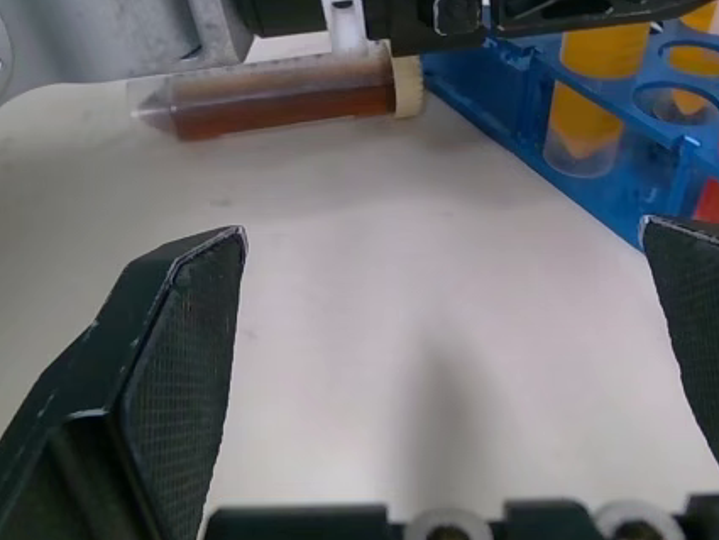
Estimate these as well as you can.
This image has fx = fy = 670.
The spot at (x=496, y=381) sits 18 cm from the camera.
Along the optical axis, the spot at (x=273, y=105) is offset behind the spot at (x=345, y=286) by 5 cm.
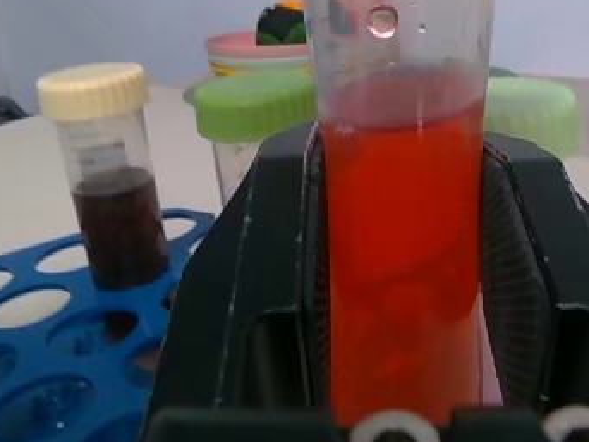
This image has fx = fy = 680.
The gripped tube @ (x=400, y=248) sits 9 cm from the camera.
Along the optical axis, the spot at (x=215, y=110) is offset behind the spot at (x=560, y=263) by 9 cm.
